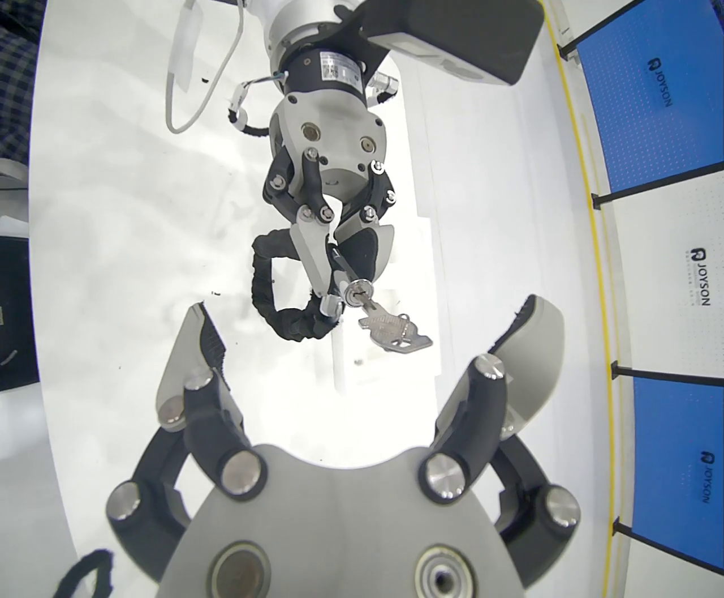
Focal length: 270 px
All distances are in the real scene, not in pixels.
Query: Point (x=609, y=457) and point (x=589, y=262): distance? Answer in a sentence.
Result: My estimate is 168 centimeters.
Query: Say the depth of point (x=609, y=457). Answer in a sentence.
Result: I'd say 208 centimeters.
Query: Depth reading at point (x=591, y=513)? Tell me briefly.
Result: Close to 190 centimeters.
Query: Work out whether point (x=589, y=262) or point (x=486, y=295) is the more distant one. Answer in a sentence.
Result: I think point (x=589, y=262).
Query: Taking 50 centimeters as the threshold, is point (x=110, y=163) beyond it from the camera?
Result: Nope
